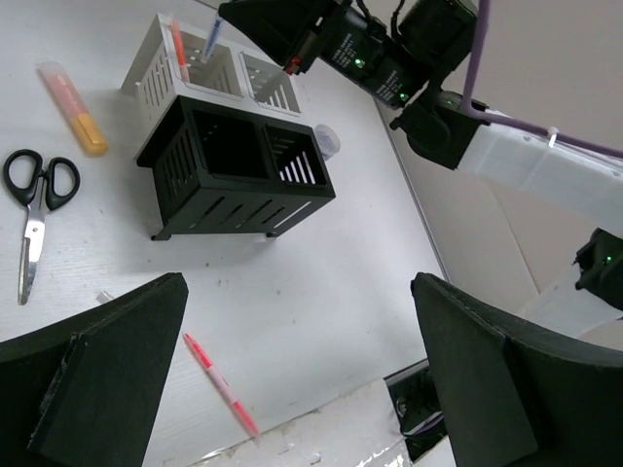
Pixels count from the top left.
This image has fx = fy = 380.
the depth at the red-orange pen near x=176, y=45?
16.0 inches.
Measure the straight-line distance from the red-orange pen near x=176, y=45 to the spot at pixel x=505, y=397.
17.6 inches.
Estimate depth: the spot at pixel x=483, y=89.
33.9 inches.
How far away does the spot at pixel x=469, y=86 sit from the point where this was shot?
14.3 inches.
